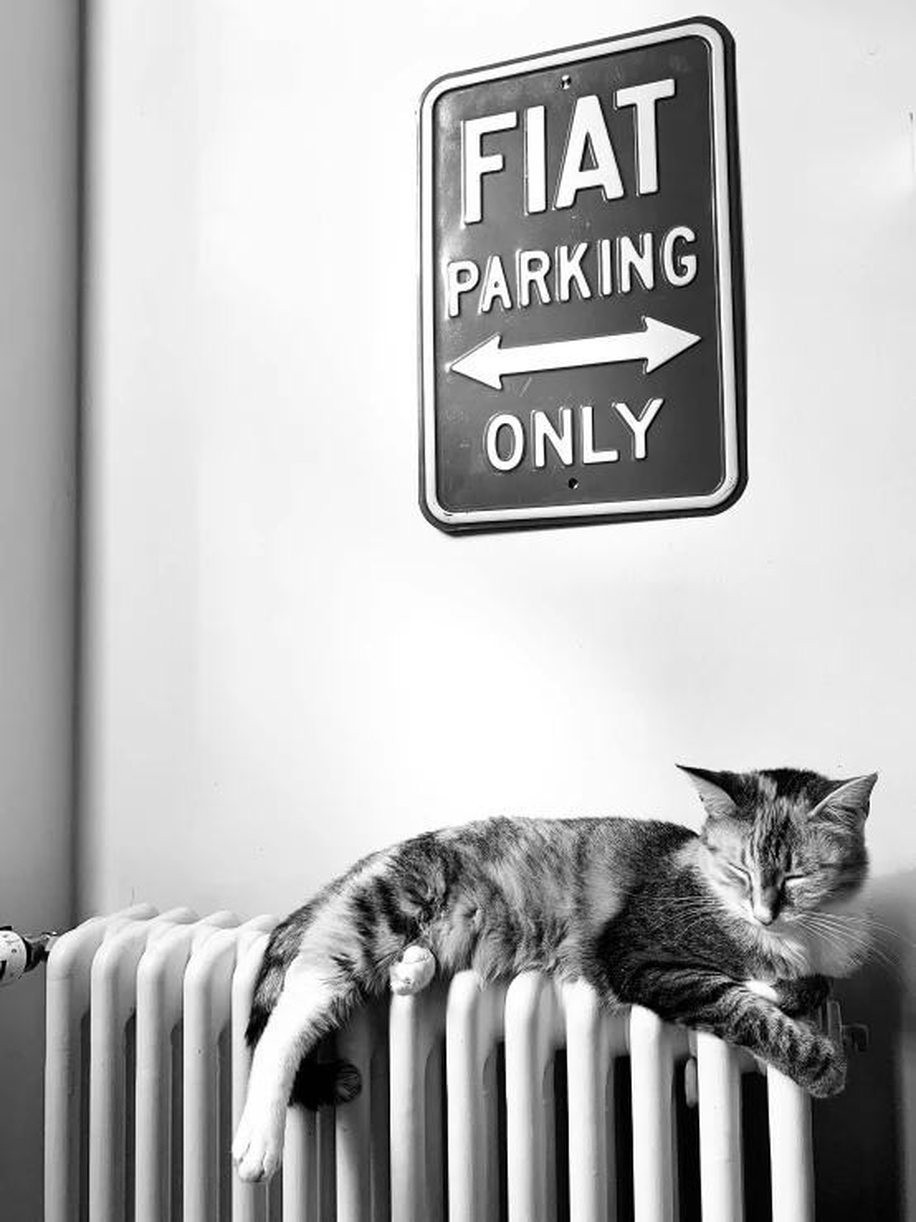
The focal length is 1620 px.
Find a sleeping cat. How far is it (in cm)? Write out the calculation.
Position in the image: (581, 923)
Opposite edges: (253, 1002), (863, 873)
Size in the image = sqrt((863 - 253)^2 + (1002 - 873)^2) = 623 px
Real size: about 44.0 cm
Distance = focal length * real size / size in the image = 1620 * 44.0 / 623 = 114.4 cm
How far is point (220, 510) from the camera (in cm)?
139.4
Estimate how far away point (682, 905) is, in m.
1.15
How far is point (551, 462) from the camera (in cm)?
129.3
